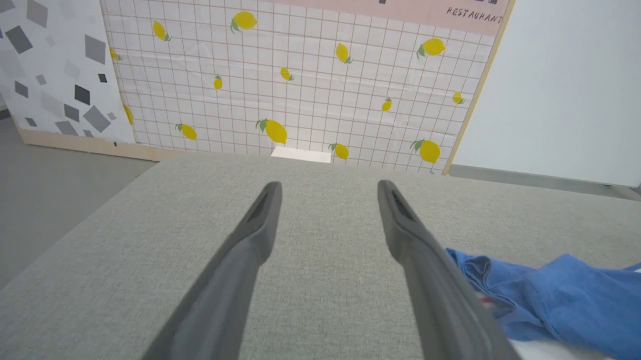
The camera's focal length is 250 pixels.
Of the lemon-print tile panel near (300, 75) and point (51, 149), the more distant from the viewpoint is point (51, 149).
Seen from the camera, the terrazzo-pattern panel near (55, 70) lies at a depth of 80 centimetres.
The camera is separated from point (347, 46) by 72 centimetres.
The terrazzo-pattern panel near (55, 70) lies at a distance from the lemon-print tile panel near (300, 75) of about 85 centimetres.
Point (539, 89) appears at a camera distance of 90 centimetres.
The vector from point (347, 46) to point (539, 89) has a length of 77 centimetres.
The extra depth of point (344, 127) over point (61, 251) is 63 centimetres.
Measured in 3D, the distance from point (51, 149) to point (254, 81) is 93 centimetres.
